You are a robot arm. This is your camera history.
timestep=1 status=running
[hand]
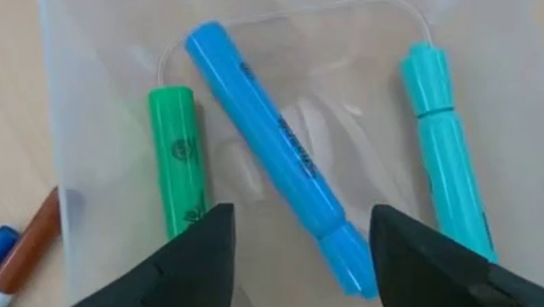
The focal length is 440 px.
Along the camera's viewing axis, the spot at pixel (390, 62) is 187 mm out.
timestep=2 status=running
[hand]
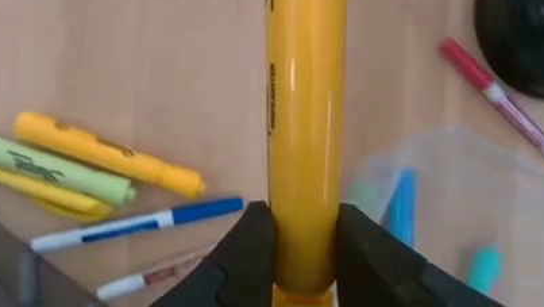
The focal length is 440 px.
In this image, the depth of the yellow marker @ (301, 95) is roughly 95 mm.
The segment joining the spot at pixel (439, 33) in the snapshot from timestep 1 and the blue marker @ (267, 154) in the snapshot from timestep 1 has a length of 94 mm.
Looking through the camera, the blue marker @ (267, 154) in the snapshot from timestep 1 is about 160 mm away.
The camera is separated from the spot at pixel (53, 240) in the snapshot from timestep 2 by 264 mm.
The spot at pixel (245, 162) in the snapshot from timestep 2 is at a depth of 295 mm.
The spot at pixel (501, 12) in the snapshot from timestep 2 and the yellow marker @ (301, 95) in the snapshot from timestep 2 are 285 mm apart.
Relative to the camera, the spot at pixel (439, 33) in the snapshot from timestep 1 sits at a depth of 190 mm.
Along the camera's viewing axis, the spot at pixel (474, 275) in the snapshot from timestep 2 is 308 mm out.
